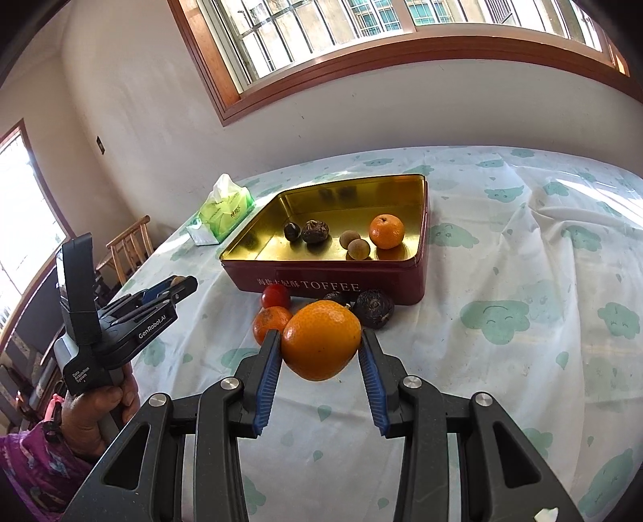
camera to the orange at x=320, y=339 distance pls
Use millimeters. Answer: It's about 101 millimeters away.
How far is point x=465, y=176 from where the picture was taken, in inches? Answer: Roughly 13.7 inches from the viewpoint.
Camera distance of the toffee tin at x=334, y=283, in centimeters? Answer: About 22.6 centimeters from the camera.
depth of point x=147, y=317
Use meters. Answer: Estimated at 0.163 meters.
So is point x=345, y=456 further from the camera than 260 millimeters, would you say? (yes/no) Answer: No
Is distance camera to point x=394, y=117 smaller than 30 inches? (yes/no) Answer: Yes
